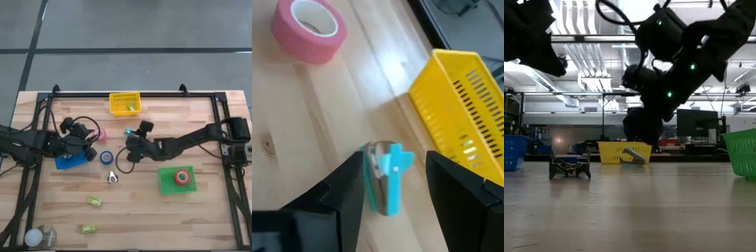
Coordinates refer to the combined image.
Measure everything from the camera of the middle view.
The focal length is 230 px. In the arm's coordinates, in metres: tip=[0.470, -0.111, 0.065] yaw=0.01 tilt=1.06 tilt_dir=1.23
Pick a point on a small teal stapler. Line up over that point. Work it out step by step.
Small teal stapler: pixel (387, 177)
Going straight down, the gripper lands at: (338, 201)
Gap right in the image ≈ 0.022 m
Gap up in the image ≈ 0.012 m
Image right, in the arm's axes = (cos(yaw), sin(yaw)) = (cos(0.01), sin(0.01)) = (1.000, 0.010)
Image up, in the arm's axes = (-sin(yaw), cos(yaw)) = (-0.010, 1.000)
Move = gap right × image right + gap up × image up = 0.022 × (1.000, 0.010) + 0.012 × (-0.010, 1.000) = (0.022, 0.012) m
Goal = tip + move = (0.470, -0.111) + (0.022, 0.012) = (0.492, -0.099) m
Distance to move = √(0.022² + 0.012²) = 0.025 m
Lined up before moving (within 0.02 m)? 0.025 ≥ 0.02, so no
